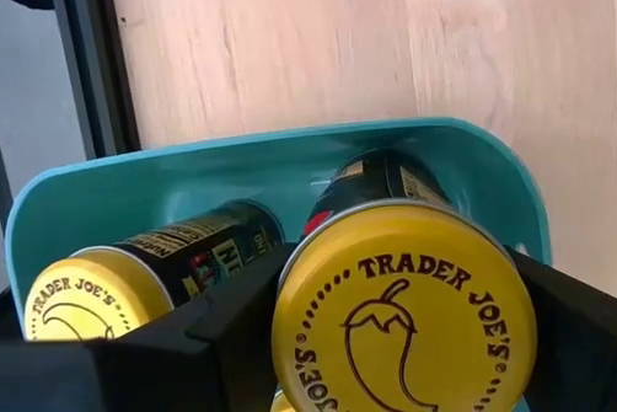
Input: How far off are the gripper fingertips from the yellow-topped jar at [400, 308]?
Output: Distance is 42 millimeters.
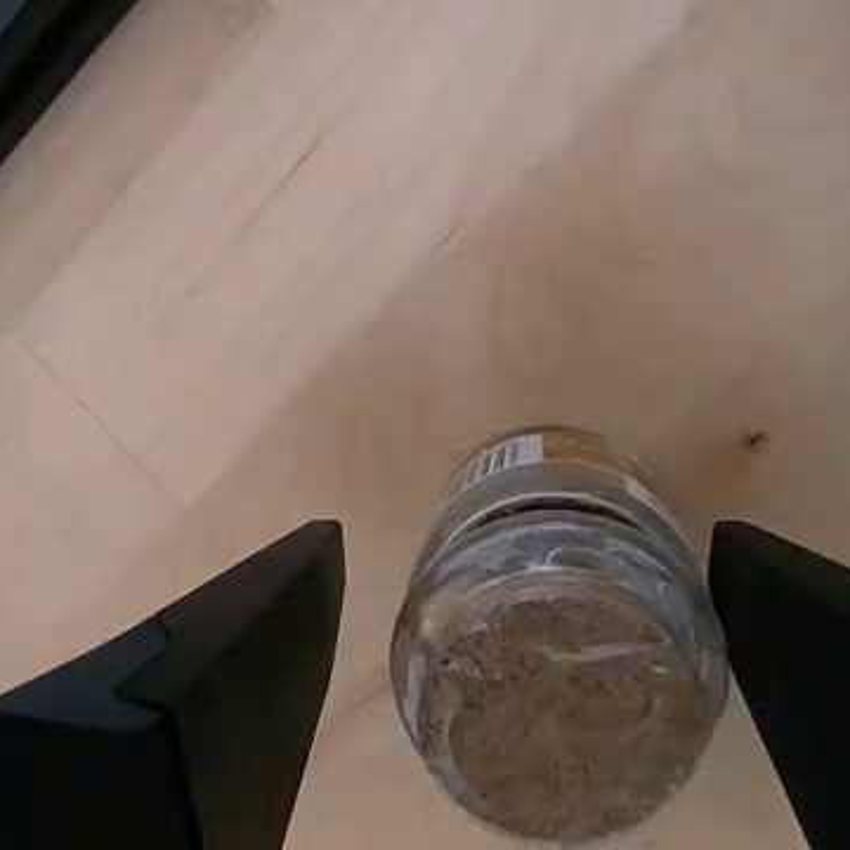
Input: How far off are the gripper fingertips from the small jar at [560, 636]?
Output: Distance is 29 millimeters.
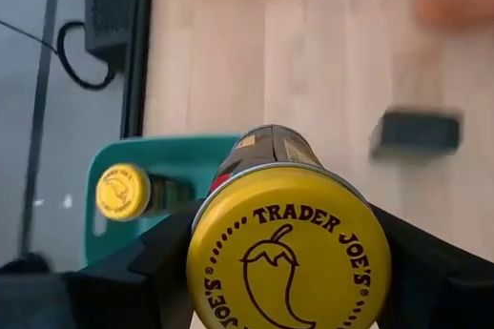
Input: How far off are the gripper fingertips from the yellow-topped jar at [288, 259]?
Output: Distance is 41 millimeters.
